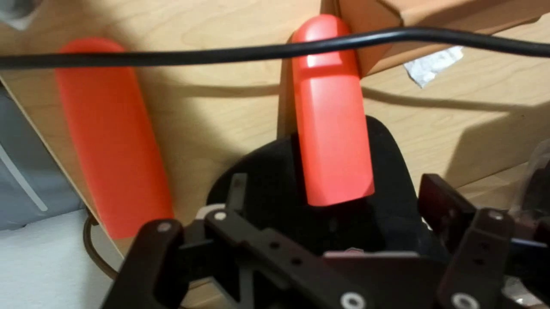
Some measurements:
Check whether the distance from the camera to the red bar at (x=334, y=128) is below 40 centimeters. Yes.
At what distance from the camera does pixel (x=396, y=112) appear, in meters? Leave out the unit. 0.236
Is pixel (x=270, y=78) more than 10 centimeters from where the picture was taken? Yes.
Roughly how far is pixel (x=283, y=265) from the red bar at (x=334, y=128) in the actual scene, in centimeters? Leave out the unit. 11.0
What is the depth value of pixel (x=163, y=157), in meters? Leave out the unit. 0.202
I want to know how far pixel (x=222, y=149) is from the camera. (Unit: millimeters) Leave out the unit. 211
